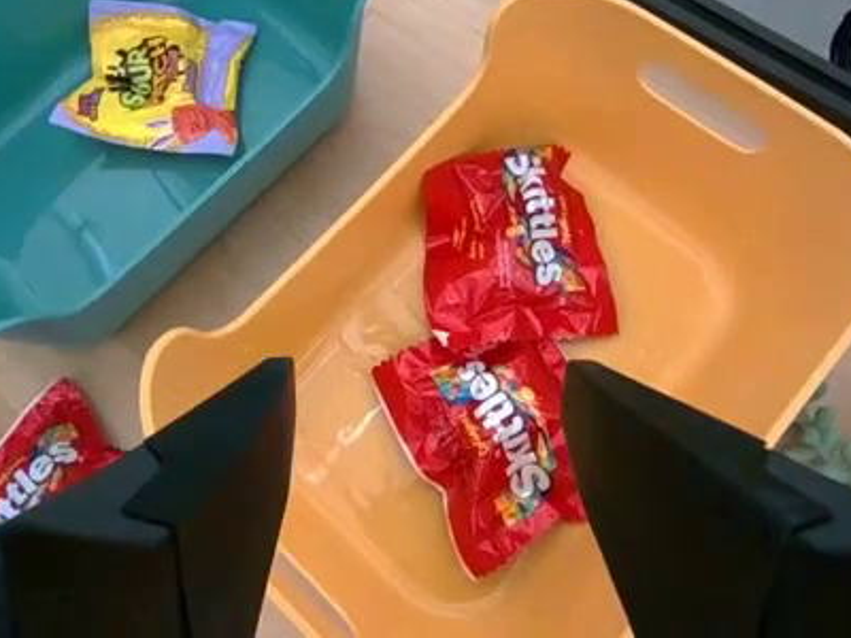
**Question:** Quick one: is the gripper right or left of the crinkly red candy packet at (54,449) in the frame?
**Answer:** right

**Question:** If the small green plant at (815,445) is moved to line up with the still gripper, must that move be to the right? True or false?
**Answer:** False

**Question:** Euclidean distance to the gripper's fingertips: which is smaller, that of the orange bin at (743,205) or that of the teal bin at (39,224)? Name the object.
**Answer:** orange bin

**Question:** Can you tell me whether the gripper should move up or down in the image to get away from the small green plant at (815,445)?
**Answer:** up

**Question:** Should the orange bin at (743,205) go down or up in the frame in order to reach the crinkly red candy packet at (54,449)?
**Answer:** down

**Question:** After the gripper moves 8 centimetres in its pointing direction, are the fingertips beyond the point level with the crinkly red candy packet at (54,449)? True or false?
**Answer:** False

